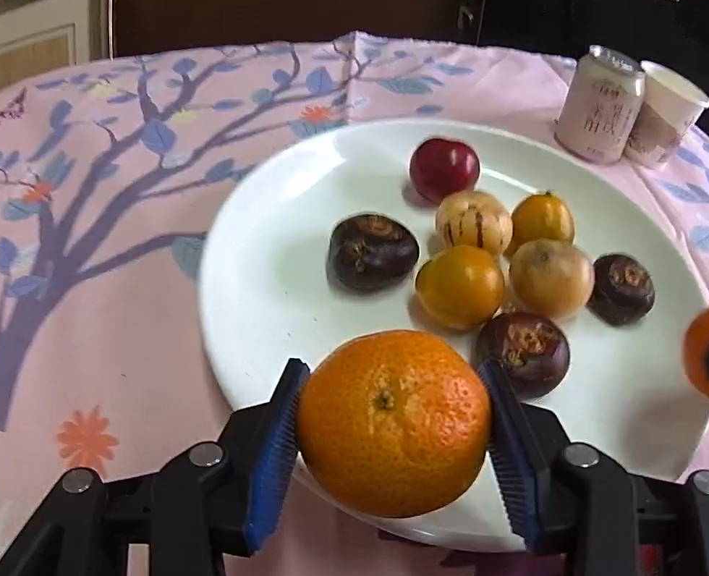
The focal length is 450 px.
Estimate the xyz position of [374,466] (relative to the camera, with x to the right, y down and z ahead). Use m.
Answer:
(0.004, 0.036, 0.086)

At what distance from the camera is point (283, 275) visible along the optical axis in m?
0.21

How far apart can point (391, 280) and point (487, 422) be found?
4.65 inches

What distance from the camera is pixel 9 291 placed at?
0.20 m

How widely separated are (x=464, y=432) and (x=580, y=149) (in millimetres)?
329

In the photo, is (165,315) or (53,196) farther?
(53,196)

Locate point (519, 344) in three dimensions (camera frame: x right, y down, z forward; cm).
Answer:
(6.6, 2.3, 17.1)

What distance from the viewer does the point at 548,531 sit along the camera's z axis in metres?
0.06

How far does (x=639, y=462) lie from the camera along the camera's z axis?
0.14 metres

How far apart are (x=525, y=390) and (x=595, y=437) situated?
0.140 ft

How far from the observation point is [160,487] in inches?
2.76

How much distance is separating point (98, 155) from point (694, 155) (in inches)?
21.67

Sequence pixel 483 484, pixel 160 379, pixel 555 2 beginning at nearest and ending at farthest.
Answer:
pixel 483 484 → pixel 160 379 → pixel 555 2

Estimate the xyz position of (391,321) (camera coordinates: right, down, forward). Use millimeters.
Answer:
(17, 16, 204)

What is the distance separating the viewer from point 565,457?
7.3 centimetres

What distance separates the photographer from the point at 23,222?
240mm

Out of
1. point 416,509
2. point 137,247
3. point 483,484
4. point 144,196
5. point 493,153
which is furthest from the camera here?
point 493,153

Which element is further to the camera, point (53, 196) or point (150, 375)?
point (53, 196)

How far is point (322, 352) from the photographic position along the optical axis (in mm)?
190

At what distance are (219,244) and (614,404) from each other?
0.639 ft

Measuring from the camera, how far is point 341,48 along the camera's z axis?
1.416 ft

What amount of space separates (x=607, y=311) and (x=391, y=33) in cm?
95.6

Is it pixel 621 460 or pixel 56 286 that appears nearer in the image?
pixel 621 460
